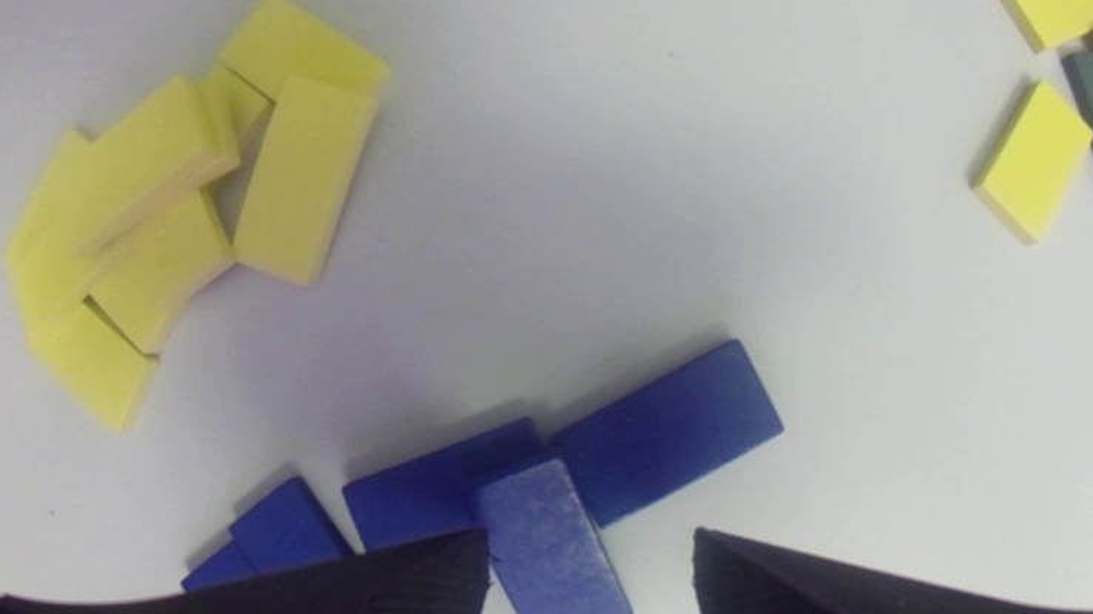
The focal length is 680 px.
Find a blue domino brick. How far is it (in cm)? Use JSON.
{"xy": [694, 418], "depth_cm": 13.1}
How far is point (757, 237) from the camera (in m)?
0.138
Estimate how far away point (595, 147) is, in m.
0.137
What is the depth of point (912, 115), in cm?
13.9
